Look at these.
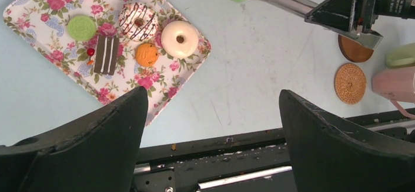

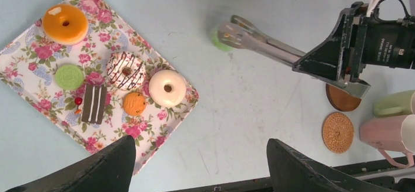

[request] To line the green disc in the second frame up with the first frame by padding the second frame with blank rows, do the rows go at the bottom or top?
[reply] Bottom
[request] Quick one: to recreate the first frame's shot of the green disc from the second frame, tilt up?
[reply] No
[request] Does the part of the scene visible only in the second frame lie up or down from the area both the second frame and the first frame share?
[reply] Up
